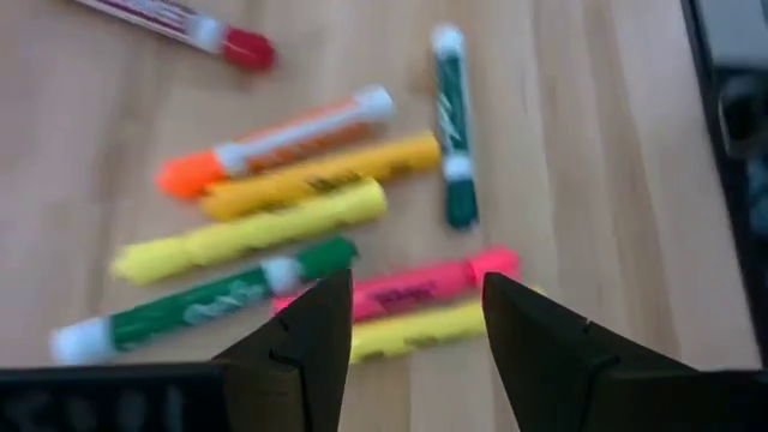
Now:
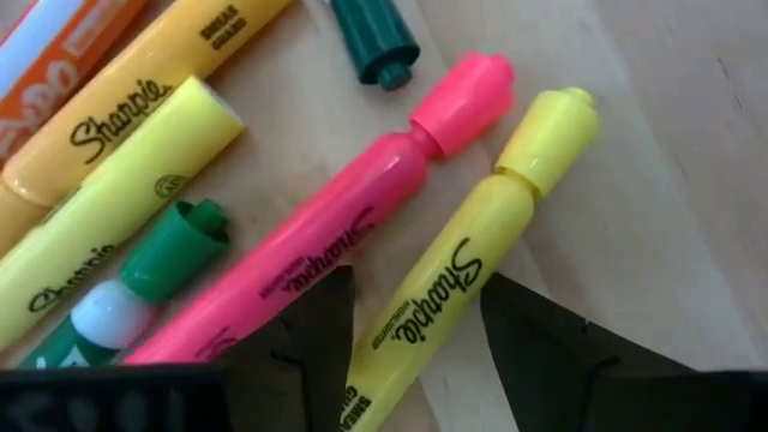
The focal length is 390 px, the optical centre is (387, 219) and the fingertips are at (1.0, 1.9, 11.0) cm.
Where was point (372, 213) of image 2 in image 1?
[434, 288]
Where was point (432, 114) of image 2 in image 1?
[478, 263]
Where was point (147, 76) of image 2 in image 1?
[355, 170]
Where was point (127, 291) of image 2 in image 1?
[295, 266]
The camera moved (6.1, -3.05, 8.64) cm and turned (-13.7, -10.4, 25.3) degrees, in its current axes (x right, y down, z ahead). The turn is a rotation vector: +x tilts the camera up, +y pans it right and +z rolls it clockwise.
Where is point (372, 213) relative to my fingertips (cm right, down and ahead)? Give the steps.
In image 1: (434, 288)
Lens distortion: small
Without the rotation = (434, 288) rotated by (13.7, 10.4, -25.3) degrees = (511, 154)
Disparity in x = 511 - 372 = 139 px
Pixels from centre = 511 - 387 = 124 px
Depth = (focal length × move right - pixels from centre × move ahead) / disparity = (390 × 6.1 - 124 × 8.64) / 139 = (2379 - 1071.36) / 139 = 1307.64 / 139 = 9.4 cm
Right of the camera = (x - centre x) × depth / focal length = (372 - 387) × 9.4 / 390 = -0.4 cm
Down from the camera = (y - centre y) × depth / focal length = (213 - 219) × 9.4 / 390 = -0.1 cm
From the fingertips = (right, down, depth) - fingertips = (-0.4, -0.1, 9.4) - (1.0, 1.9, 11.0) = (-1.4, -2.0, -1.6) cm
Between the fingers? no
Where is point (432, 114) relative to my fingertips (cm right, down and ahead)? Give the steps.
In image 1: (478, 263)
Lens distortion: small
Without the rotation = (478, 263) rotated by (13.7, 10.4, -25.3) degrees = (547, 109)
Disparity in x = 547 - 432 = 115 px
Pixels from centre = 547 - 387 = 160 px
Depth = (focal length × move right - pixels from centre × move ahead) / disparity = (390 × 6.1 - 160 × 8.64) / 115 = (2379 - 1382.4) / 115 = 996.6 / 115 = 8.7 cm
Right of the camera = (x - centre x) × depth / focal length = (432 - 387) × 8.7 / 390 = 1.0 cm
Down from the camera = (y - centre y) × depth / focal length = (114 - 219) × 8.7 / 390 = -2.3 cm
From the fingertips = (right, down, depth) - fingertips = (1.0, -2.3, 8.7) - (1.0, 1.9, 11.0) = (0.0, -4.2, -2.3) cm
Between the fingers? no
